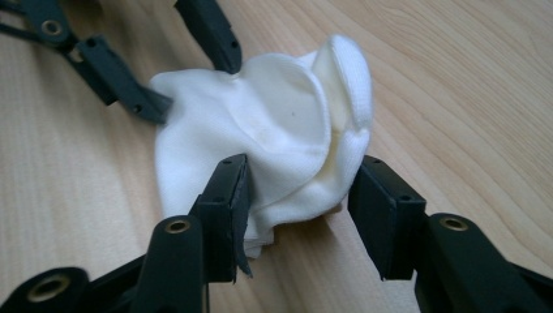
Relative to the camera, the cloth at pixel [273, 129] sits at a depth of 99mm.
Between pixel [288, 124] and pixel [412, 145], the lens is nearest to pixel [288, 124].
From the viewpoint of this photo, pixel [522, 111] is 162mm away.
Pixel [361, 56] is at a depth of 92mm.
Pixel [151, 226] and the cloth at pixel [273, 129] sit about 63mm from each other.
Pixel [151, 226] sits 113mm from the camera.
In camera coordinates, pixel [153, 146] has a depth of 129mm.
